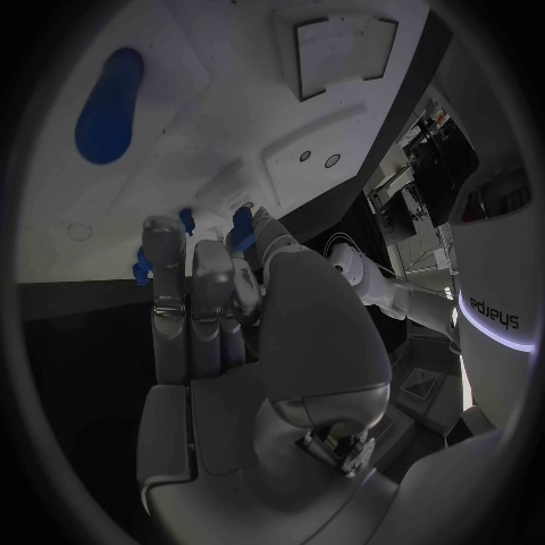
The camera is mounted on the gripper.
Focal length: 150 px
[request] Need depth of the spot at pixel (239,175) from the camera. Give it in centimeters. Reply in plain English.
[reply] The spot at pixel (239,175) is at a depth of 12.6 centimeters.
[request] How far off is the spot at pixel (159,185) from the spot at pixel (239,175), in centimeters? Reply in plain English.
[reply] Measured point to point, the spot at pixel (239,175) and the spot at pixel (159,185) are 6.8 centimeters apart.
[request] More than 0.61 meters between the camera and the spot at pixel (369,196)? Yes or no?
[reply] yes
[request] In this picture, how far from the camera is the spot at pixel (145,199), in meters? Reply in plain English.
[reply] Measured from the camera, the spot at pixel (145,199) is 0.092 meters away.
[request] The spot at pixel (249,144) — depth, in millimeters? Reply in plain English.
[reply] Along the camera's viewing axis, the spot at pixel (249,144) is 104 millimeters out.
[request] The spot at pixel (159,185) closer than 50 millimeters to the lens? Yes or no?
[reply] no
